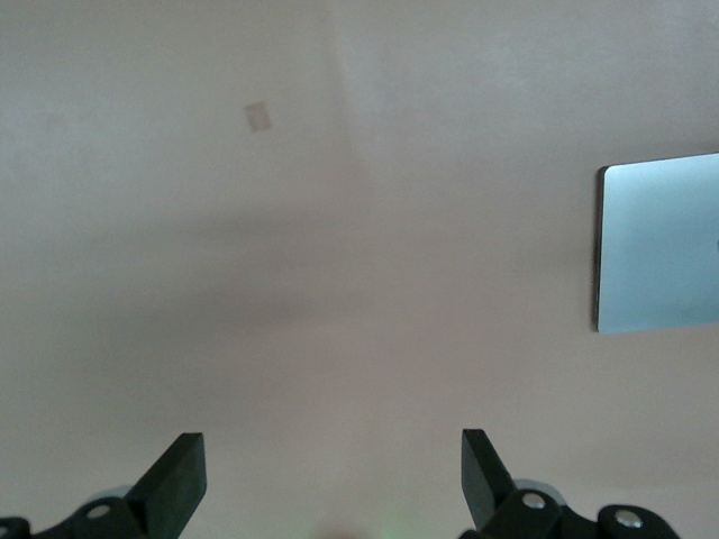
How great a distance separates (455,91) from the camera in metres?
0.471

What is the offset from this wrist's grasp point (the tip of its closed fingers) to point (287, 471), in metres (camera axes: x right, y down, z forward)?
(-0.098, 0.220, 0.456)

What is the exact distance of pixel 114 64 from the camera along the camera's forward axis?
462mm

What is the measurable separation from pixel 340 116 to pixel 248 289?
0.233m

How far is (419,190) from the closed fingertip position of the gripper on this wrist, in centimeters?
38.1

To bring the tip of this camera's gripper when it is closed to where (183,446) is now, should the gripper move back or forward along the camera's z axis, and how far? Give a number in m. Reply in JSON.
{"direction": "back", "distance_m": 0.027}

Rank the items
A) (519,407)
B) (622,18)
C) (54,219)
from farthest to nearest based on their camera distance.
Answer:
(519,407) > (54,219) > (622,18)

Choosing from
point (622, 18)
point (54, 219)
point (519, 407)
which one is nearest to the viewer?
point (622, 18)

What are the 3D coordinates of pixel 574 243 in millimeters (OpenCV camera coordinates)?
(255, -38, 521)

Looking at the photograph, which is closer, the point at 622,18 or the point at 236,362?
the point at 622,18

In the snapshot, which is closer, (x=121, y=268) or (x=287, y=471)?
(x=121, y=268)

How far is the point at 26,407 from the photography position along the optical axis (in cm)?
58.8

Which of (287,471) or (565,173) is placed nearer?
(565,173)

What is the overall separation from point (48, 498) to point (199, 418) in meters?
0.273

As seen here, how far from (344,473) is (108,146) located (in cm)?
52.1

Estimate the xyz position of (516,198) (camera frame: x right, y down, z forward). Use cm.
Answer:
(17.8, -8.9, 50.5)

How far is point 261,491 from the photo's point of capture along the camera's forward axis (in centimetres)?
63.1

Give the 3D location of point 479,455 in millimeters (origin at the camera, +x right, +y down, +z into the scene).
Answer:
(34, 53, 128)

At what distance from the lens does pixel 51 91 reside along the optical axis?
47.0 cm

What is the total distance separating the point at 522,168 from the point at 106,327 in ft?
1.797

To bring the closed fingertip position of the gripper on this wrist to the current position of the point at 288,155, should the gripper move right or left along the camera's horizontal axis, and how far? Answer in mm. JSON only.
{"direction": "left", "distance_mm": 74}

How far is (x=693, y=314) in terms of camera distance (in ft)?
1.784

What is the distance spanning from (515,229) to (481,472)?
0.436 meters

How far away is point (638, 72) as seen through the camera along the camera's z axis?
18.30 inches

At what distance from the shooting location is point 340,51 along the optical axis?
0.459 meters

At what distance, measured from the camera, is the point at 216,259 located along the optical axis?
0.527 metres

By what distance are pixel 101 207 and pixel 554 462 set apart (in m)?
0.686
